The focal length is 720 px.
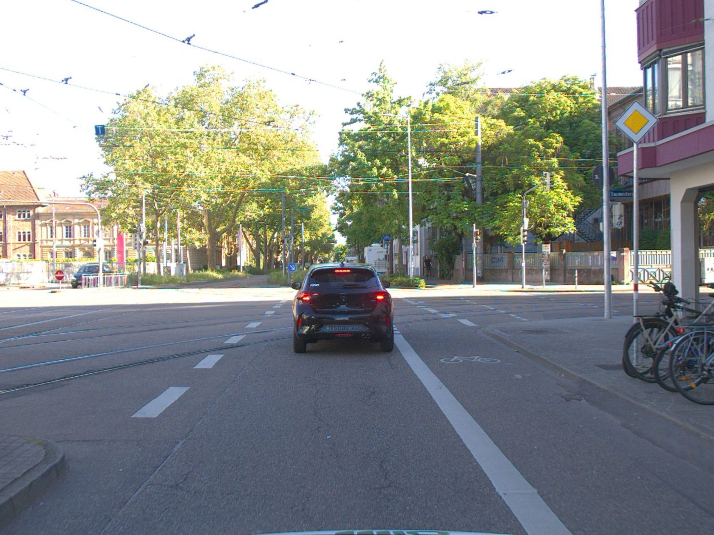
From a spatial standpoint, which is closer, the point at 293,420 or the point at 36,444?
the point at 36,444

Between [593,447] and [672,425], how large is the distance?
102 cm

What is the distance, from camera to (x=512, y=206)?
42.7 meters

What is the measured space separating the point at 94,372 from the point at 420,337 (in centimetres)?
631

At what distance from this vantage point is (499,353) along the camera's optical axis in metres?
11.8

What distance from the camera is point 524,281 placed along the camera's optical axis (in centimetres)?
3910

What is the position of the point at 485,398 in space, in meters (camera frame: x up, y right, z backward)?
(-1.40, 1.44, -8.09)

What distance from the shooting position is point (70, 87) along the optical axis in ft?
51.6

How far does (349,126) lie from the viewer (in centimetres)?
4761

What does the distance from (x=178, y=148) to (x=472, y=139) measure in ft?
85.7

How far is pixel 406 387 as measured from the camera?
345 inches

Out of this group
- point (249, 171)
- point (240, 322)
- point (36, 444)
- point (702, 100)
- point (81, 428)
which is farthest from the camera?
point (249, 171)

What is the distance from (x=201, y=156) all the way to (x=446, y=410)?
52.7 m

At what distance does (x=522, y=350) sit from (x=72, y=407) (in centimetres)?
743

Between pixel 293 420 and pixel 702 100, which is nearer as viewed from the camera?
pixel 293 420

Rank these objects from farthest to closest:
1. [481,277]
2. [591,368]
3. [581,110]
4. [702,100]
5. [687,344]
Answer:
1. [581,110]
2. [481,277]
3. [702,100]
4. [591,368]
5. [687,344]

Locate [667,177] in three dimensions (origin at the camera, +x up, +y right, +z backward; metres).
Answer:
(2.24, 8.13, -18.88)

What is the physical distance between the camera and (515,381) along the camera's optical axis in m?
9.17

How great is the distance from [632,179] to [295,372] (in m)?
11.3

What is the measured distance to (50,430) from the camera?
261 inches

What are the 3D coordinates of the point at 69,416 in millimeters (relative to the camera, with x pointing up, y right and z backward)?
(-1441, -2916, -7304)

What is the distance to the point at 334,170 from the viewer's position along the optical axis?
56.0 metres

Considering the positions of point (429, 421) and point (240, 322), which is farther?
point (240, 322)
